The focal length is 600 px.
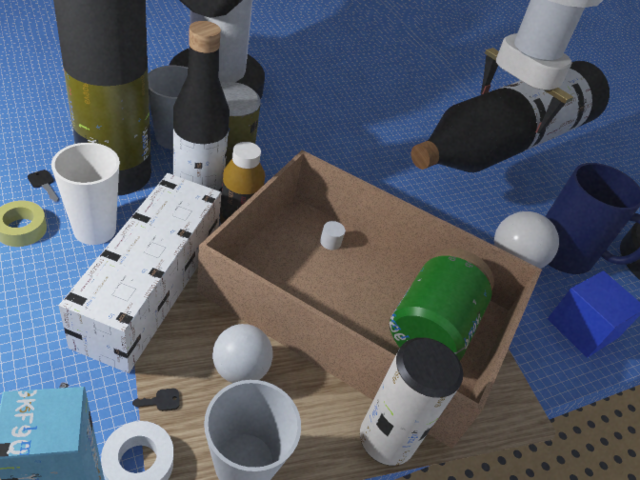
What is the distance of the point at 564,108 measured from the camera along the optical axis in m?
0.780

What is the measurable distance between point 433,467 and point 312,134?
0.828 metres

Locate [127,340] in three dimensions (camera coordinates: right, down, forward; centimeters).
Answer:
(-17.1, 8.9, 52.3)

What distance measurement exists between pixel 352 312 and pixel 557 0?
39.0 centimetres

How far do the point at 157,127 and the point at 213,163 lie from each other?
0.523ft

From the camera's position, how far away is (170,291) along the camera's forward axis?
1.965 feet

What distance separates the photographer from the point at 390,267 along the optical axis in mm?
711

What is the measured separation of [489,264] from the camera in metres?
0.673

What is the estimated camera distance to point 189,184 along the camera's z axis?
65.0 centimetres

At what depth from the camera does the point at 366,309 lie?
0.661 metres

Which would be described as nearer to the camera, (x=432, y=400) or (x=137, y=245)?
(x=432, y=400)

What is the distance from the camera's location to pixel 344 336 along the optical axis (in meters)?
0.553

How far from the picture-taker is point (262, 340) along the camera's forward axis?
551 millimetres

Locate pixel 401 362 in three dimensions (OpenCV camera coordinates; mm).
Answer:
(62, 94, 465)

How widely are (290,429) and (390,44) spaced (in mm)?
809

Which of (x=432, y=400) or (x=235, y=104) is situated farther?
(x=235, y=104)
